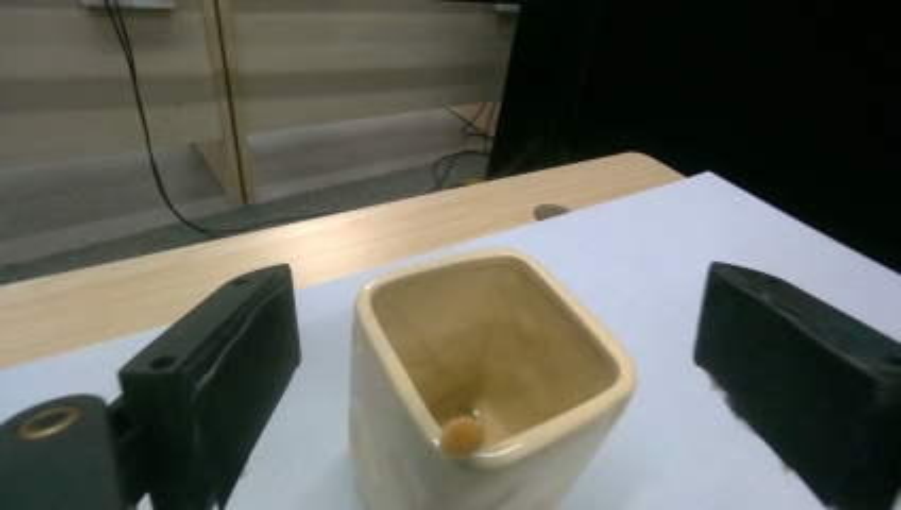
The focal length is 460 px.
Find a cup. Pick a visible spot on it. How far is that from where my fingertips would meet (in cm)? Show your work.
Where the fingertips would meet: pixel (493, 281), depth ≈ 11.2 cm
Cup: pixel (485, 353), depth ≈ 22.8 cm
Ahead = object depth − fingertip depth = 22.8 − 11.2 = 11.6 cm
Right of the fingertips ≈ 0.7 cm
Down from the fingertips ≈ 4.3 cm
Distance = √(ahead² + right² + down²) = √(11.6² + 0.7² + 4.3²) = 12.4 cm
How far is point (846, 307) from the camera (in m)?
0.40
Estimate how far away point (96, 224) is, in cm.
124.4
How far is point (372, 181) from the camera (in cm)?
173.6
